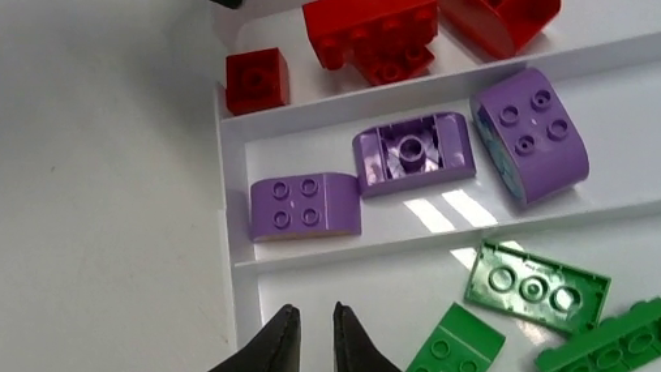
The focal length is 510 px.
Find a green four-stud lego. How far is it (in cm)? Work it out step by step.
Position in the image: (536, 289)
Edges: (472, 270), (600, 310)
Size in the image = sqrt((600 - 472)**2 + (310 - 270)**2) = 134 px
Physical size ~ 6.4 cm
Depth = focal length * physical size / size in the image = 510 * 6.4 / 134 = 24.4 cm
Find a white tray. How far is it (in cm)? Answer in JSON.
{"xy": [646, 54], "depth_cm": 26.0}
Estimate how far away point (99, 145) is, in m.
0.333
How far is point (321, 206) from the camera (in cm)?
27.3
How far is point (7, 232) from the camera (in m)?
0.340
